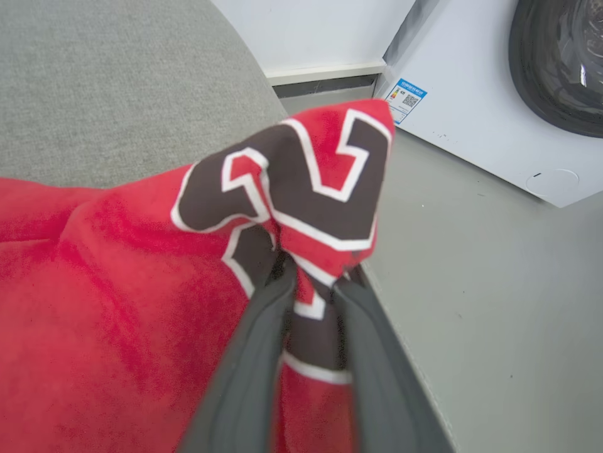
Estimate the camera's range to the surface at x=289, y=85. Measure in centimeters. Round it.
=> The surface at x=289, y=85 sits about 65 cm away.
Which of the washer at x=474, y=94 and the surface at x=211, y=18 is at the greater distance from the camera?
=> The more distant is the washer at x=474, y=94.
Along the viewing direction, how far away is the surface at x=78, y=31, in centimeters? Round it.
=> Around 19 cm.
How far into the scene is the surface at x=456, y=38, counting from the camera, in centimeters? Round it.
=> The camera is 52 cm from the surface at x=456, y=38.
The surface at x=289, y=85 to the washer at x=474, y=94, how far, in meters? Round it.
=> I'd say 0.37 m.
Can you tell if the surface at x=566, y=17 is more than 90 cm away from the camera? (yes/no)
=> No
